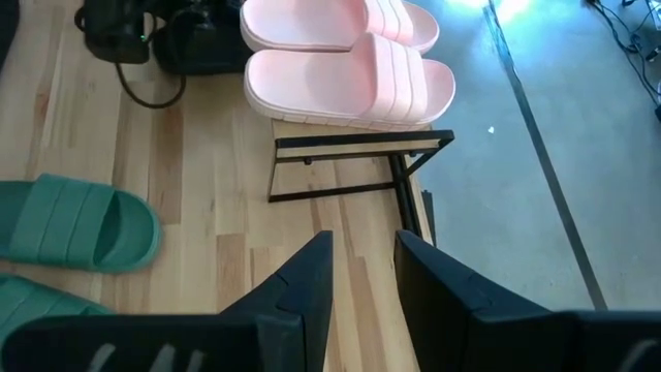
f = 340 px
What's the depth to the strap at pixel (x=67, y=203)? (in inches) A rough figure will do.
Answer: about 15 inches
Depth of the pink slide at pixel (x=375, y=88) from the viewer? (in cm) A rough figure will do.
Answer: about 35 centimetres
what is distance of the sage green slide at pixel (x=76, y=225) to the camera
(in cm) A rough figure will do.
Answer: about 37 centimetres
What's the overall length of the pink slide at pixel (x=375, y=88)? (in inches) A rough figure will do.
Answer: about 10 inches
